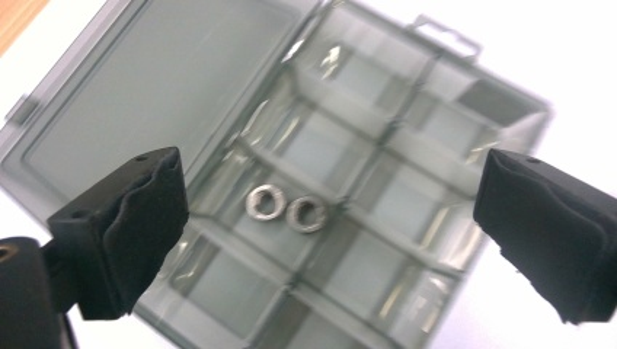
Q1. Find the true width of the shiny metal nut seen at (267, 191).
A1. Roughly 2.4 cm

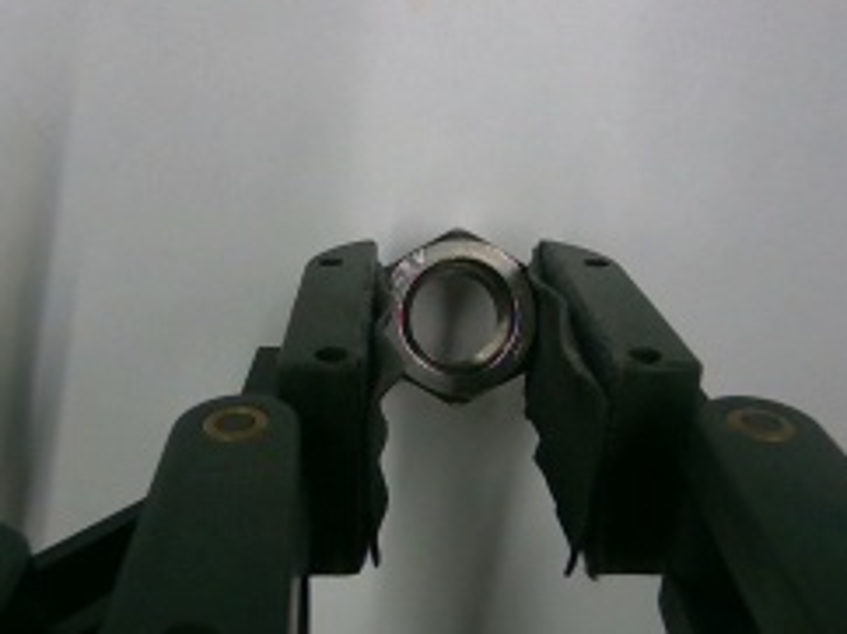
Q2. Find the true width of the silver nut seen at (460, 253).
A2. Roughly 1.8 cm

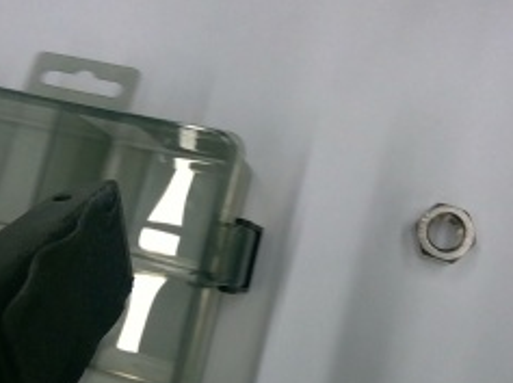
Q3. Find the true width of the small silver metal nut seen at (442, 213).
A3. Roughly 2.2 cm

